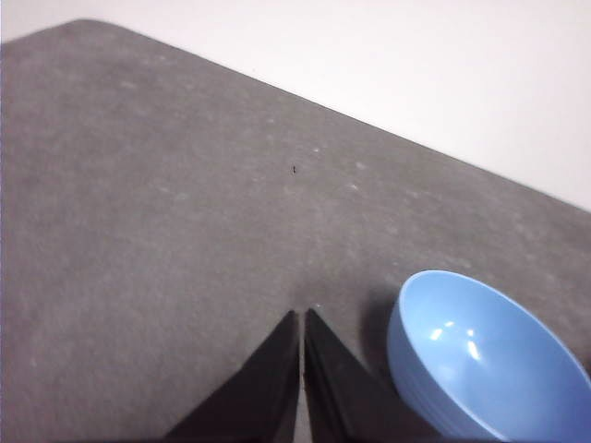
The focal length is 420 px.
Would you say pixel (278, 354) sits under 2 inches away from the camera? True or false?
False.
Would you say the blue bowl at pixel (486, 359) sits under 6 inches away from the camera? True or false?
False.
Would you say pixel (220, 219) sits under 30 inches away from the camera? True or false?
True.
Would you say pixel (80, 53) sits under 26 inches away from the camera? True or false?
True.
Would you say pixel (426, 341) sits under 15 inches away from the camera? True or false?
True.
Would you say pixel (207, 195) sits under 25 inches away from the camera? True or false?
True.
